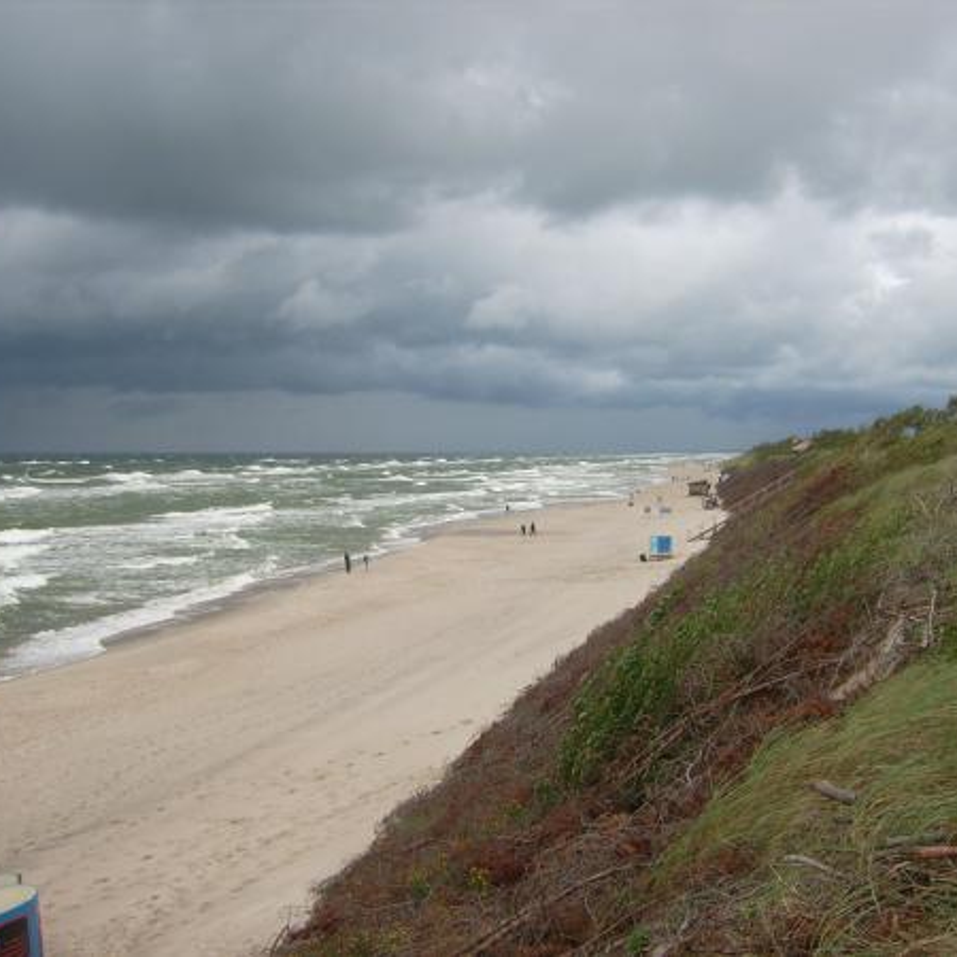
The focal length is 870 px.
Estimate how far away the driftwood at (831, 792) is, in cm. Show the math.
Edges: (811, 783), (856, 801)
Real size ≈ 20.2 cm
Size in the image = sqrt((856 - 811)^2 + (801 - 783)^2) = 48 px
Depth = focal length * real size / size in the image = 870 * 20.2 / 48 = 366.1 cm
